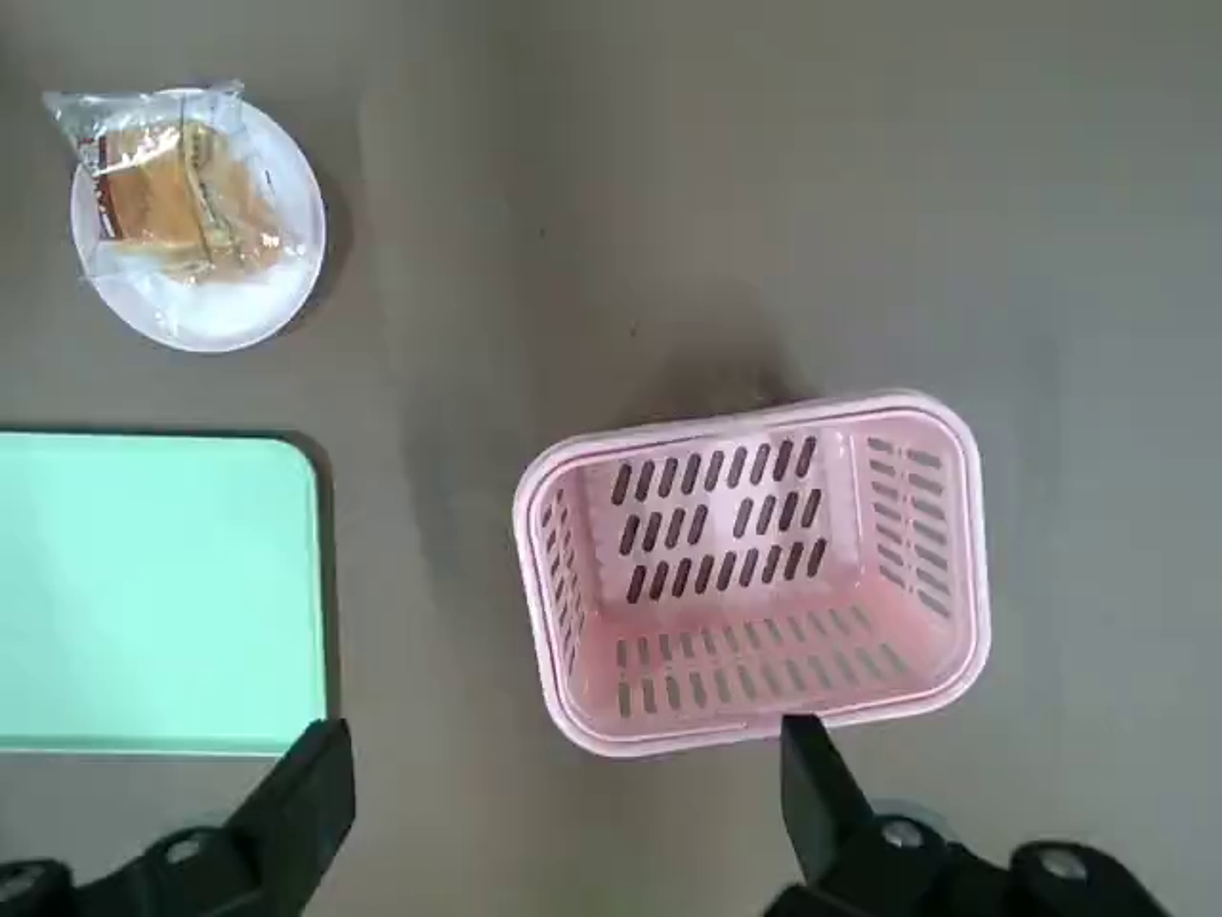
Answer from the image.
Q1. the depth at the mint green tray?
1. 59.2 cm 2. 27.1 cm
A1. 1

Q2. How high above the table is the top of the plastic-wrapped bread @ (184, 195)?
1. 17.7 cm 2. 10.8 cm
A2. 2

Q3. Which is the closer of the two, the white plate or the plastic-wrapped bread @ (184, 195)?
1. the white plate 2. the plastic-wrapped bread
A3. 2

